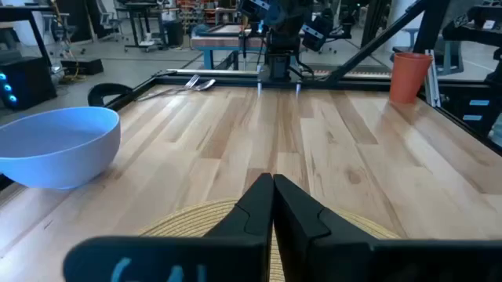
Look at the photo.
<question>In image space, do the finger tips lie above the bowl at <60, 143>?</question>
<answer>no</answer>
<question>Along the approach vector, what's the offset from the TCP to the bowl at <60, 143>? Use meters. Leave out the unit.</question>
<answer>0.267</answer>
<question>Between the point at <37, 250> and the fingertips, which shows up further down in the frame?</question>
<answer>the point at <37, 250></answer>
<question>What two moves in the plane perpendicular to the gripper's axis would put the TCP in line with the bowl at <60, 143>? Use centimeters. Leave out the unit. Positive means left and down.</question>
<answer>[+30.9, +7.7]</answer>
